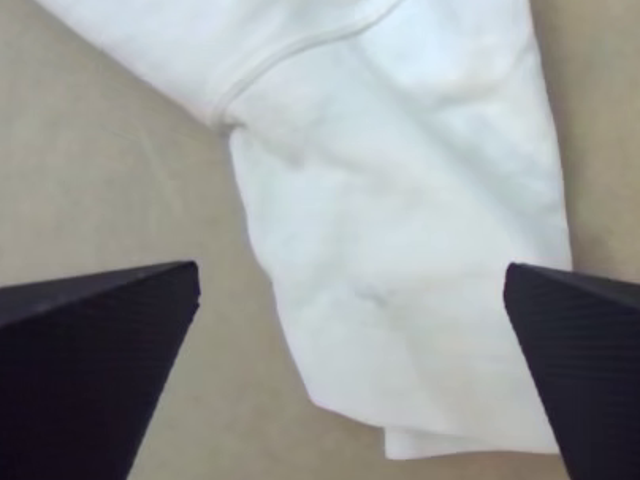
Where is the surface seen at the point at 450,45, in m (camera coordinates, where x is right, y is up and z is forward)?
(0.038, 0.056, 0.149)

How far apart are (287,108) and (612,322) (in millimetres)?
116

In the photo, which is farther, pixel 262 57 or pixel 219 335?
pixel 219 335

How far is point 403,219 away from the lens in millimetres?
154

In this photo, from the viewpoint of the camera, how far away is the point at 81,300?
73mm

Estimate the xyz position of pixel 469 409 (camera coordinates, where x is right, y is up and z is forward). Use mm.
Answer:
(43, -51, 151)

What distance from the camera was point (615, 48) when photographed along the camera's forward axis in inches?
6.33

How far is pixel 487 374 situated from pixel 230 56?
0.407 feet

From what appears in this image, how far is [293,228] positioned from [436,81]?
0.203 feet

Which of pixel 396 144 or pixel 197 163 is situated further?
pixel 197 163

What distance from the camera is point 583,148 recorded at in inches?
6.44

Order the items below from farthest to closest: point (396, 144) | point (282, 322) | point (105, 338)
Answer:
point (282, 322) > point (396, 144) > point (105, 338)

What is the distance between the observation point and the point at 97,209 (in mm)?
203

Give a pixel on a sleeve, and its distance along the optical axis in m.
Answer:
[403, 316], 0.155 m

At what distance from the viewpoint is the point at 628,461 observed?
0.069 meters

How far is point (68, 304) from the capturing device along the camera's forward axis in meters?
0.070

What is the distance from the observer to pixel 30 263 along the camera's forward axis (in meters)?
0.211

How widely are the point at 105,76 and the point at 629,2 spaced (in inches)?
8.17
